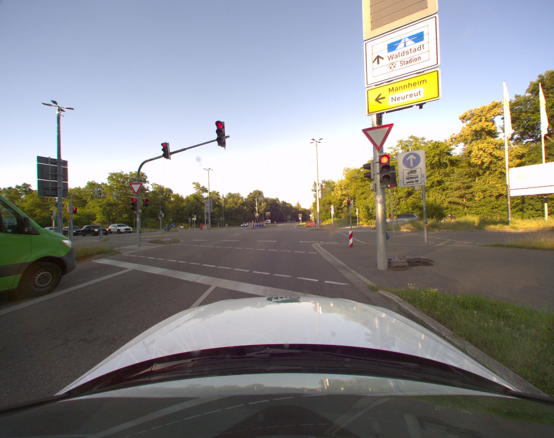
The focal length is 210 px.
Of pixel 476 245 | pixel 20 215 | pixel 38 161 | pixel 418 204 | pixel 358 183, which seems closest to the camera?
pixel 20 215

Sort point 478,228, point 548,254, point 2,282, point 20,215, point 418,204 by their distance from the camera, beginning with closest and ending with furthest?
point 2,282 → point 20,215 → point 548,254 → point 478,228 → point 418,204

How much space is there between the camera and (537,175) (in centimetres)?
1489

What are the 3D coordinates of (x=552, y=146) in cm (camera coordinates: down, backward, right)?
(-930, -2758, 3617)

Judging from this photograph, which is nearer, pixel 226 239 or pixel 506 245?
pixel 506 245

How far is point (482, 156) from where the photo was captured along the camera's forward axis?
3226cm

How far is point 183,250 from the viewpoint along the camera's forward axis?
10.6 metres

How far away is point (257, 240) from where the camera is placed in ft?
49.3

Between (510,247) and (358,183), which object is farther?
(358,183)

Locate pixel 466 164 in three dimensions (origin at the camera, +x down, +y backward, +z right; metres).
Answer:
(-10.73, -42.54, 38.03)

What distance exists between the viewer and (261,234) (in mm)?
20448

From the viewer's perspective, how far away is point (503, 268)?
17.2 feet

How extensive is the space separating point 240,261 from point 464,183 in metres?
47.7

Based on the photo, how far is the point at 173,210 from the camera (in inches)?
2611

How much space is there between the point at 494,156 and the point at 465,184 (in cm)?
527

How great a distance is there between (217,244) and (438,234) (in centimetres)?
1484

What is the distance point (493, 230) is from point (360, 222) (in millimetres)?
29404

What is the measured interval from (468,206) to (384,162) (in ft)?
143

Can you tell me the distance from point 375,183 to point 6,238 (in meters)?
8.18

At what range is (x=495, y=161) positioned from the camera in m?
32.1

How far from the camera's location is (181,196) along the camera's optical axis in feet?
236

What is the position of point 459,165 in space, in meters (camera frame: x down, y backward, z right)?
(-10.49, -42.33, 36.47)

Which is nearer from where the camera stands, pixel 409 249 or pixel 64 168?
pixel 409 249
